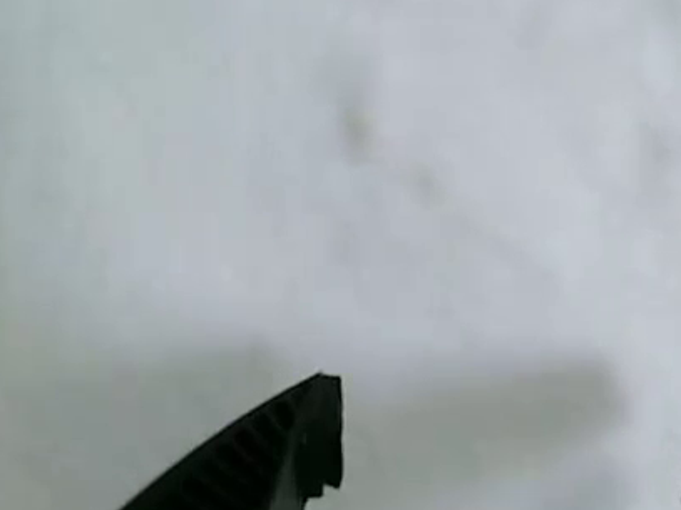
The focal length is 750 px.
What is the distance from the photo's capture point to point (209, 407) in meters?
0.14

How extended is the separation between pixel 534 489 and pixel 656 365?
0.03m

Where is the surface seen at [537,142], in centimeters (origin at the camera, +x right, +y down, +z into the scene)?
(3.8, -2.1, 14.4)

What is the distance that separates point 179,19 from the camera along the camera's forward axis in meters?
0.15

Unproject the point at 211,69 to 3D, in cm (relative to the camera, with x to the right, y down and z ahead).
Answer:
(-2.5, -3.6, 15.2)

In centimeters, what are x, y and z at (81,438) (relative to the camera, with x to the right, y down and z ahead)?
(-4.8, 3.4, 14.2)

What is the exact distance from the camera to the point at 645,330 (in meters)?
0.14

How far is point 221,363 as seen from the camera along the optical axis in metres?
0.14

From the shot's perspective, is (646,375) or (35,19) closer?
(646,375)

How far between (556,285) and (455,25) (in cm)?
5.4

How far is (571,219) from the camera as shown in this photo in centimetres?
14.1

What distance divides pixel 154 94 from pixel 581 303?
0.09 metres

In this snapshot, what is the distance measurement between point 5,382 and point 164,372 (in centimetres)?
3.0

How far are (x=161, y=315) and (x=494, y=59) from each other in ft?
0.27

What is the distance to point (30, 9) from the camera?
0.16 meters

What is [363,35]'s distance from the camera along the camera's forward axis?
0.15 meters

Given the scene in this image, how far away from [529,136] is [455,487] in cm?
6.7

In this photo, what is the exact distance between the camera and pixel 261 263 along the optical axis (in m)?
0.14

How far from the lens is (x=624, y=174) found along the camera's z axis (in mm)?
141
